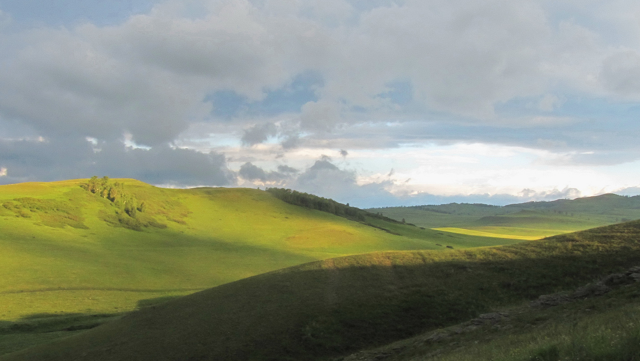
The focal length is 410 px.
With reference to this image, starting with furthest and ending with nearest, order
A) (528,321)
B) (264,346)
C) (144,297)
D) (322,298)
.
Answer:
1. (144,297)
2. (322,298)
3. (264,346)
4. (528,321)

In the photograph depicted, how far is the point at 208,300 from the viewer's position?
3869cm

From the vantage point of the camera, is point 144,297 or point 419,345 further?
point 144,297

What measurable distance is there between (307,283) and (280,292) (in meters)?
2.88

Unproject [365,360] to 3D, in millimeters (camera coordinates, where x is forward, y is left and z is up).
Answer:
(24990, -2759, -11154)

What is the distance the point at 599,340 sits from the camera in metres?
13.3

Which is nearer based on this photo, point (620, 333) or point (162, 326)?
point (620, 333)

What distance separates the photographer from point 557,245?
130ft

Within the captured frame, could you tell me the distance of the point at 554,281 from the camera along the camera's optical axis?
109 ft

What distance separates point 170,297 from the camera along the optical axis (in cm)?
7200

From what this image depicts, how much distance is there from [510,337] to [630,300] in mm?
7611

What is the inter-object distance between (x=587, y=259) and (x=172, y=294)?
67.2 m

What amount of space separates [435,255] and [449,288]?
24.9ft

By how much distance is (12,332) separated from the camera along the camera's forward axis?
171 feet

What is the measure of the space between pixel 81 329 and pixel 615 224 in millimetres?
63769

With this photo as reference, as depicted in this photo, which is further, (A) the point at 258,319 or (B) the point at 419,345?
(A) the point at 258,319

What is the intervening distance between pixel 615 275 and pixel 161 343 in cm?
3341

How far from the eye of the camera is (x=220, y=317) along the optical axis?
113 feet

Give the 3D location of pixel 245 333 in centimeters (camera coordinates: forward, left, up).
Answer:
(3113, 582, -1188)

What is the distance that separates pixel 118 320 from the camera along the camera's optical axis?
38509 mm

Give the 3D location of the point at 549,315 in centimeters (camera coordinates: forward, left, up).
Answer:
(2427, -1345, -801)

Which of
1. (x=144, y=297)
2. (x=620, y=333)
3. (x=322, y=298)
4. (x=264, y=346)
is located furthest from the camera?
(x=144, y=297)

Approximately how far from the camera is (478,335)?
23662mm
